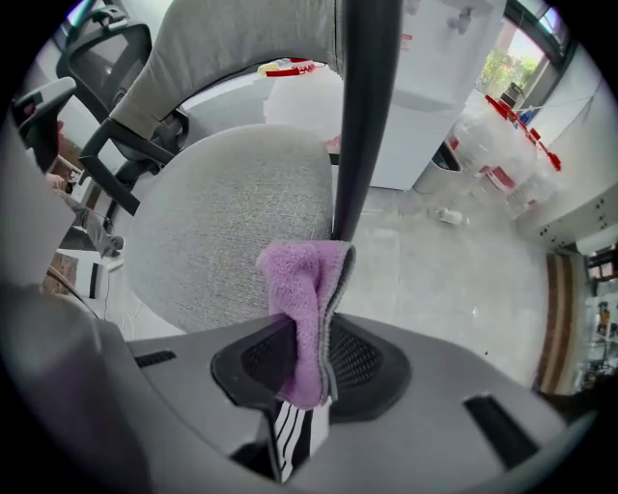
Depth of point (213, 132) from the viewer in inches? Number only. 28.4
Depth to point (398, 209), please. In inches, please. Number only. 23.3
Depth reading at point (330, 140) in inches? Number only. 16.9
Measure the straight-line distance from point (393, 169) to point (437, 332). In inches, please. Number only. 27.1
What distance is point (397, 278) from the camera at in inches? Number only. 20.0
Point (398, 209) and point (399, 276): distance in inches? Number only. 11.6
